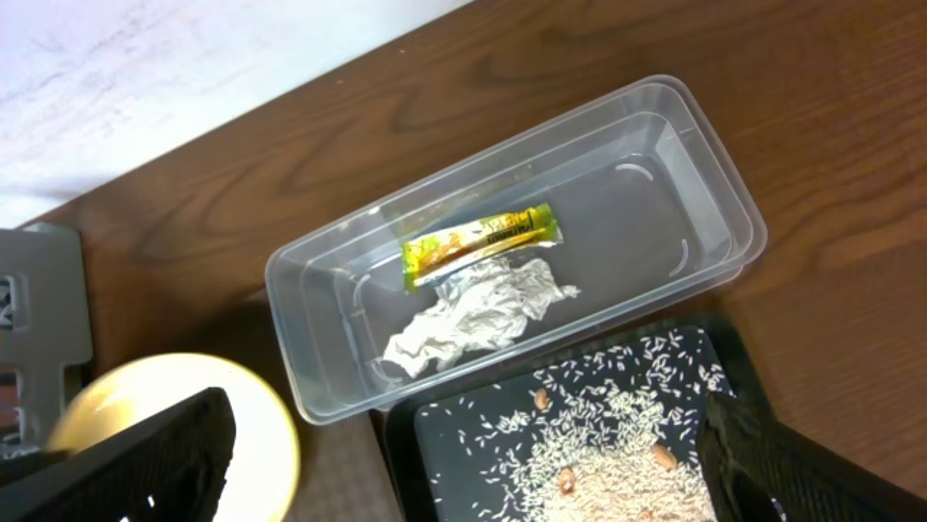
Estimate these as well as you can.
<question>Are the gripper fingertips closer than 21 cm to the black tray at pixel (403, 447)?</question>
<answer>No.</answer>
